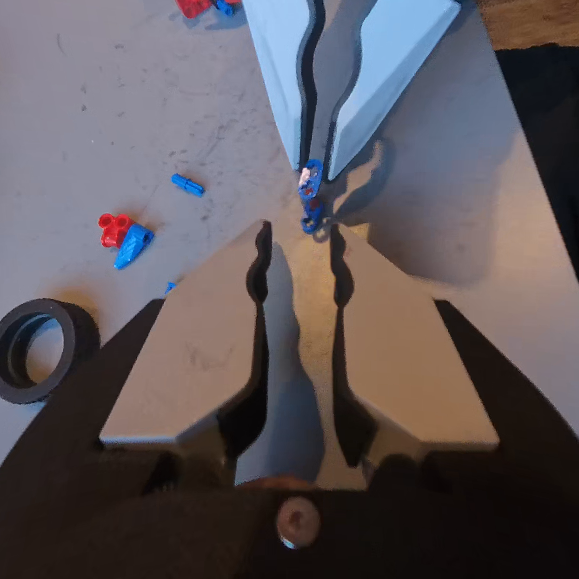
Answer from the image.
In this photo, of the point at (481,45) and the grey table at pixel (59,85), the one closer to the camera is the point at (481,45).
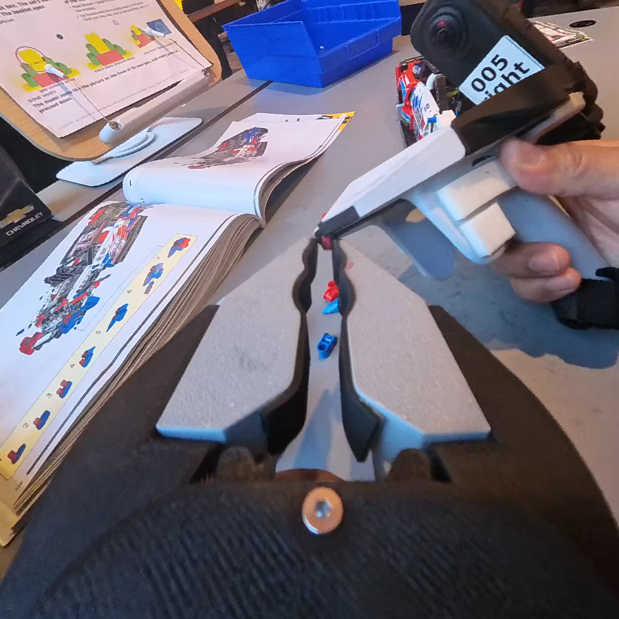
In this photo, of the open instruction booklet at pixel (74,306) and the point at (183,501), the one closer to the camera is the point at (183,501).
